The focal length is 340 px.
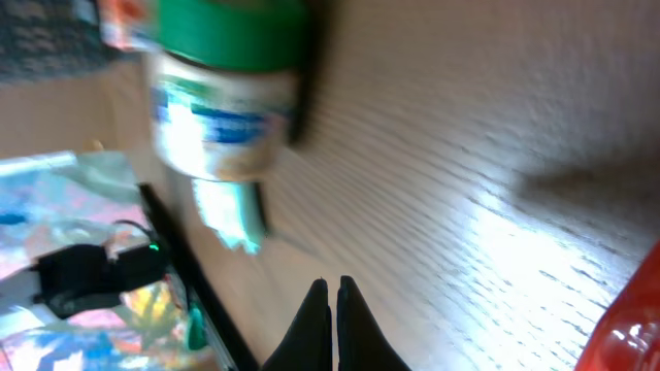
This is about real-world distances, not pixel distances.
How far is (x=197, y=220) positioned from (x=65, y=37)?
0.281 m

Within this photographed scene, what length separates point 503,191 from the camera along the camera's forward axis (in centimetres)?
10.6

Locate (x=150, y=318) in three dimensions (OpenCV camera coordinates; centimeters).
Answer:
(-68.3, 52.3, 128.3)

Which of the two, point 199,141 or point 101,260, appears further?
point 101,260

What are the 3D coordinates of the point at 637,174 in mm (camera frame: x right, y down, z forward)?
(74, -2, 79)

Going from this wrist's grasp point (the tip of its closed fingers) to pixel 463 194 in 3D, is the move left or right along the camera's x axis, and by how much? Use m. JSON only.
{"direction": "right", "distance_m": 0.048}

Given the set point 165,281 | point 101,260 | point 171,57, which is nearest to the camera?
point 171,57

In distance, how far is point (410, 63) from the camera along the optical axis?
0.401 feet

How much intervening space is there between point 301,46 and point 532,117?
10.1 centimetres

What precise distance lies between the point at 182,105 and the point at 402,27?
9.5cm

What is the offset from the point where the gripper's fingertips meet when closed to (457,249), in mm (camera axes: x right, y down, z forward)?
(49, -10, 29)

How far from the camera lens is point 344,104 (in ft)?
0.509

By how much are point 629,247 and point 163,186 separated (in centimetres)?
55.7

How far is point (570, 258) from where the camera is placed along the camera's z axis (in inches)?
3.72

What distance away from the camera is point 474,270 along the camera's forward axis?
0.120 metres

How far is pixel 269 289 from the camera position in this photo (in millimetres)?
276

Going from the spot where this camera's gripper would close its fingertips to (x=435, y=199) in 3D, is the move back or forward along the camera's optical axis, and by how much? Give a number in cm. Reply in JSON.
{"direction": "forward", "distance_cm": 3.2}

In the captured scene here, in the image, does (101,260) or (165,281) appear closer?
(101,260)

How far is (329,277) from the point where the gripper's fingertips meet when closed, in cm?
10.6

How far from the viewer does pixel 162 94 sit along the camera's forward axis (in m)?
0.147

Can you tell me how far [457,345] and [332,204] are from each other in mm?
87

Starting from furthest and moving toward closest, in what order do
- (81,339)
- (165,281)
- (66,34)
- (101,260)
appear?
(81,339) → (165,281) → (101,260) → (66,34)

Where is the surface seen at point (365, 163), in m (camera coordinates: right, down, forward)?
(0.018, -0.009, 0.153)

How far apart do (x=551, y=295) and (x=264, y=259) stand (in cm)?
21.0

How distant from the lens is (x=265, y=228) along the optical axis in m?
0.257

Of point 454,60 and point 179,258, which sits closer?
point 454,60

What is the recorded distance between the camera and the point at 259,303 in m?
0.303
